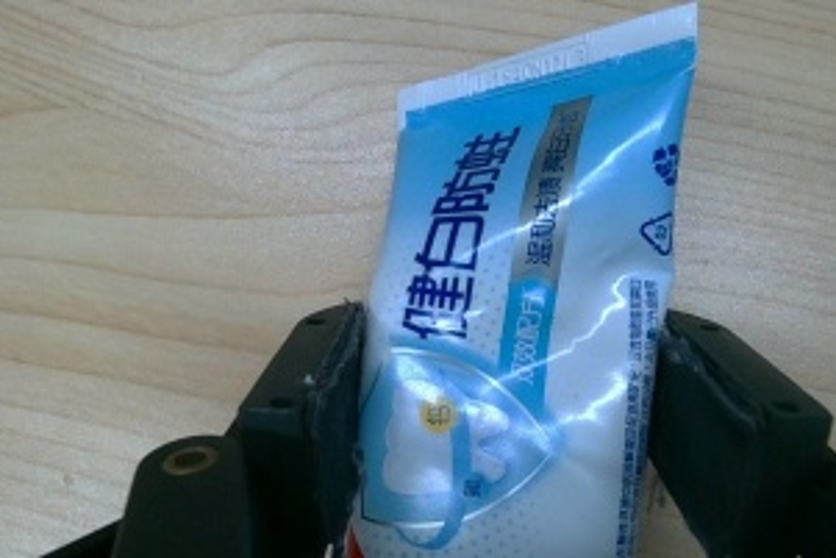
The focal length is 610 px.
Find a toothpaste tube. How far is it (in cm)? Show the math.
Location: (520, 284)
Edges: (371, 318), (655, 349)
Apparent span = sqrt((655 - 371)**2 + (349 - 318)**2) = 286 px
Real span ~ 4.2 cm
Distance = focal length * real span / apparent span = 610 * 4.2 / 286 = 9.0 cm
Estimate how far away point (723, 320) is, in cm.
12.0
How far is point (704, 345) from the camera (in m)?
0.08
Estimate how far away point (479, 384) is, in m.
0.09
